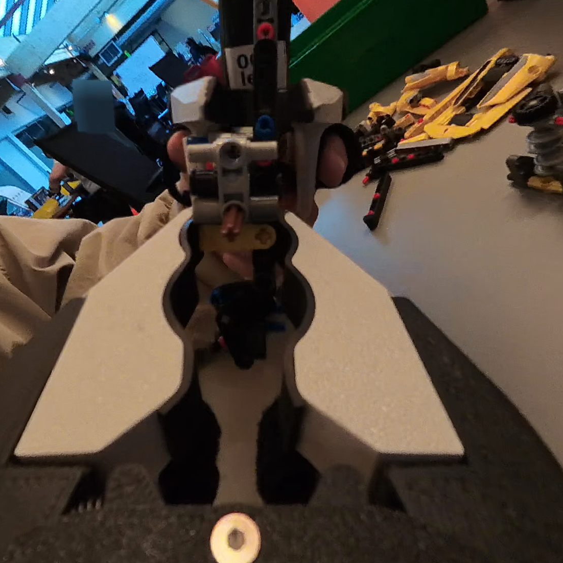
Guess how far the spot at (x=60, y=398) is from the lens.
about 6.9 cm
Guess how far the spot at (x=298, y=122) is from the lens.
about 16.5 cm
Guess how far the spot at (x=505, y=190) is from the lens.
about 29.0 cm
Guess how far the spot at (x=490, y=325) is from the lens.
about 22.9 cm
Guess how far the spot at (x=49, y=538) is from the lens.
about 4.9 cm
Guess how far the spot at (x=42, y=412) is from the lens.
about 6.7 cm
